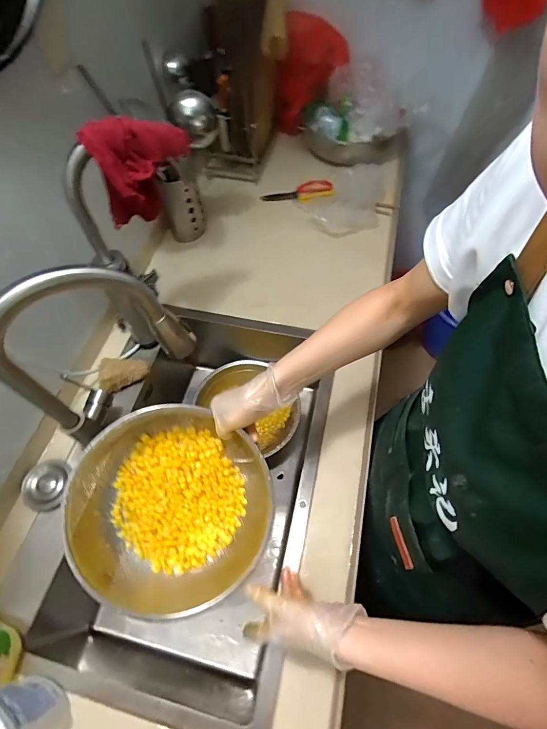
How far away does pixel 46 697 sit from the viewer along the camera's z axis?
48.4cm

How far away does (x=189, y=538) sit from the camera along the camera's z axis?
57.5 cm

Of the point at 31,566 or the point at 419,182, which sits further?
the point at 419,182

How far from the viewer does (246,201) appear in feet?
3.31

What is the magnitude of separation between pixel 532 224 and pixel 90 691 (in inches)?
29.97

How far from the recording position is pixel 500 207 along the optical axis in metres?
0.30

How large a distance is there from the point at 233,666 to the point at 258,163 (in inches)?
46.15

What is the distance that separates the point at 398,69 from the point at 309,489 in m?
1.11

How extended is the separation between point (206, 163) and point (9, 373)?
808 millimetres

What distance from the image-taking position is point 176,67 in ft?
2.69

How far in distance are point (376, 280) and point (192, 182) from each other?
0.48 meters

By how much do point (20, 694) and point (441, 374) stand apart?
0.62m

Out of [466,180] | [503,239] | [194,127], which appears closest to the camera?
[503,239]

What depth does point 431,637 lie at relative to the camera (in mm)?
387

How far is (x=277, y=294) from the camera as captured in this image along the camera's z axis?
2.904 ft

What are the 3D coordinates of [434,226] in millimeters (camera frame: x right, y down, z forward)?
(170, -146, 399)

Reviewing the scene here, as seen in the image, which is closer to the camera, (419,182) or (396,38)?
(396,38)

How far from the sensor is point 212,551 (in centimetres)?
58.3

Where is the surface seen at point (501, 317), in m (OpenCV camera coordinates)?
(0.179, -0.037, 0.295)

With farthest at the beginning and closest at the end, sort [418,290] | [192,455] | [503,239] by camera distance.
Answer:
[192,455] → [418,290] → [503,239]

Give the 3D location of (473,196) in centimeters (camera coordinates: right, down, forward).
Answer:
(17.9, -15.0, 33.6)

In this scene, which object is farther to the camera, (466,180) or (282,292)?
(466,180)

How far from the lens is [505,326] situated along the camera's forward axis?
288mm
